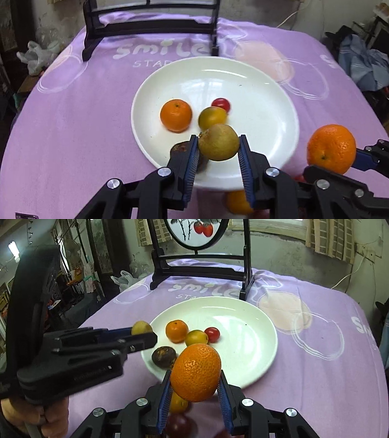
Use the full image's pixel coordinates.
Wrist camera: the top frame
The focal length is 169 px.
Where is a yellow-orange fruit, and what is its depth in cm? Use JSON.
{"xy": [212, 117], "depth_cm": 22.6}
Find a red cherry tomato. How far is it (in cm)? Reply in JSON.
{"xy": [221, 104], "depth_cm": 25.8}
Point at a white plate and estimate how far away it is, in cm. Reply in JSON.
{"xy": [261, 88], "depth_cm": 32.1}
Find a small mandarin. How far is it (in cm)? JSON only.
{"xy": [176, 115], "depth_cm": 21.8}
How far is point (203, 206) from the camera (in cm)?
17.6
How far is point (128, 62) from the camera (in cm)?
33.3
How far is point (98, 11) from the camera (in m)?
0.318
